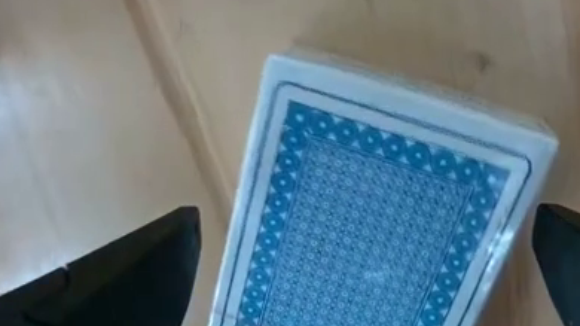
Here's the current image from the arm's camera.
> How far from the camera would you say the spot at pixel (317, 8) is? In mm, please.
118
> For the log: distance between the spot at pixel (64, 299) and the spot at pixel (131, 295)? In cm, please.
1.4
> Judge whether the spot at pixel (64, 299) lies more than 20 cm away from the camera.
No
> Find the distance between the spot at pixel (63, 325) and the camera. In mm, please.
64
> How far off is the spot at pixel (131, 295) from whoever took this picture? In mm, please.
80
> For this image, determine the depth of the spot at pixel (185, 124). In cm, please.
13.8
